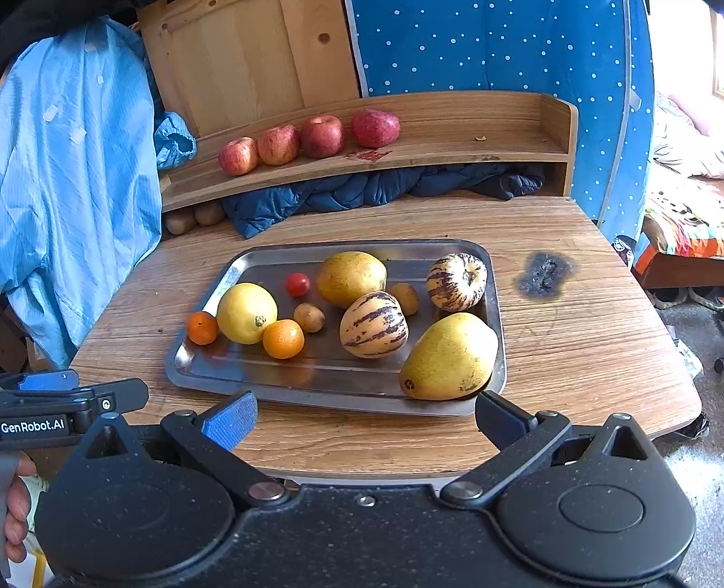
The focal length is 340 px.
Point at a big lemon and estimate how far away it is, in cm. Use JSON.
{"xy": [247, 309], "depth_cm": 27.7}
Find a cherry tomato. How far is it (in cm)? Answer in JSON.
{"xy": [297, 284], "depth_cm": 33.9}
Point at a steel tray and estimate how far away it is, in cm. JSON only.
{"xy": [322, 376], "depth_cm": 27.3}
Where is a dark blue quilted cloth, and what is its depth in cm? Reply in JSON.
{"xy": [252, 211], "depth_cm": 46.0}
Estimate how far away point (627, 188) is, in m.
0.422
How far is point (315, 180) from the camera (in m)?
0.445
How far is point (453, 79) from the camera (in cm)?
41.4
